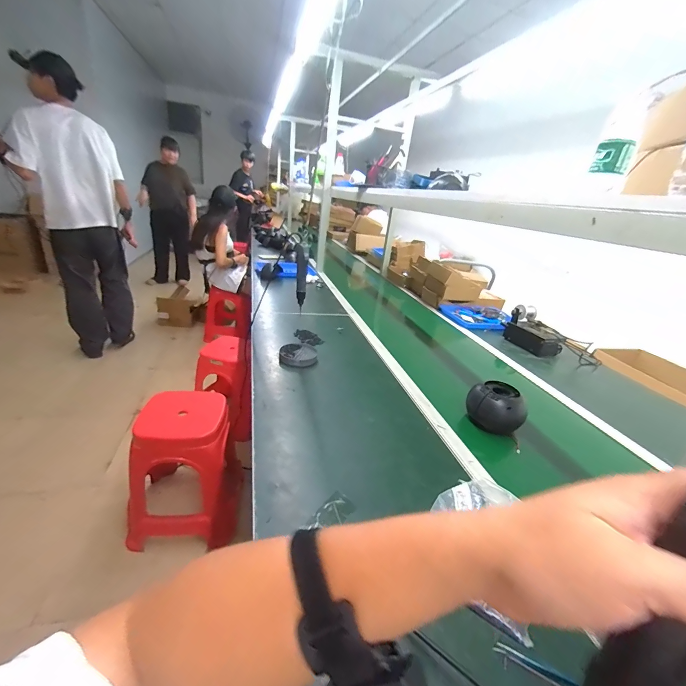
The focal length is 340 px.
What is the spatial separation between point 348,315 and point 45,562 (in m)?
1.436

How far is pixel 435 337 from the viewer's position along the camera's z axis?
169.1cm

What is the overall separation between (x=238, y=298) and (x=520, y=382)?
2099 millimetres

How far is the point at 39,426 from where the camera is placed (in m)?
1.817

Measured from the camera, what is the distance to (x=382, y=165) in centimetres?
149.0

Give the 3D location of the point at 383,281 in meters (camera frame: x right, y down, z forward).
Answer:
(0.276, -0.418, 2.267)

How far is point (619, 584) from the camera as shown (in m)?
0.137

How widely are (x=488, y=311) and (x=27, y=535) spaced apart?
2071 mm

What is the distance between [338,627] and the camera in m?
0.190

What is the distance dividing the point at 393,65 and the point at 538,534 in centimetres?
218.2

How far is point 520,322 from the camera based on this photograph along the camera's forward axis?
1.359 metres

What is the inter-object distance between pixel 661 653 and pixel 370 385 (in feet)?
2.479

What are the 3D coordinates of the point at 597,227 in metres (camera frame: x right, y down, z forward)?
(0.343, -0.156, 0.453)

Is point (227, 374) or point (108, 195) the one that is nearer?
point (227, 374)

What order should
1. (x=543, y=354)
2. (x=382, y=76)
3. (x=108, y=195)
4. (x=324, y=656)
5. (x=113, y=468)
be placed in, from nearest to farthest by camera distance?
(x=324, y=656) → (x=543, y=354) → (x=113, y=468) → (x=382, y=76) → (x=108, y=195)

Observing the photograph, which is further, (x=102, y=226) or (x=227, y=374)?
(x=102, y=226)

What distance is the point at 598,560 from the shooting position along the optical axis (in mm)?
143

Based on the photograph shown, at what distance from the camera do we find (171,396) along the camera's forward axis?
1252 mm

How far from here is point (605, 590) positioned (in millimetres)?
139

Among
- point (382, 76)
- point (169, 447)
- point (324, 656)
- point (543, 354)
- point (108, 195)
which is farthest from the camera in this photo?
point (108, 195)

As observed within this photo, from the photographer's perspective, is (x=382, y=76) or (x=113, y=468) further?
(x=382, y=76)

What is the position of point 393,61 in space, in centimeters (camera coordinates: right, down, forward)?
(25.6, -143.3, 171.2)

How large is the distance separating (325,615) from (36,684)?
0.541 feet
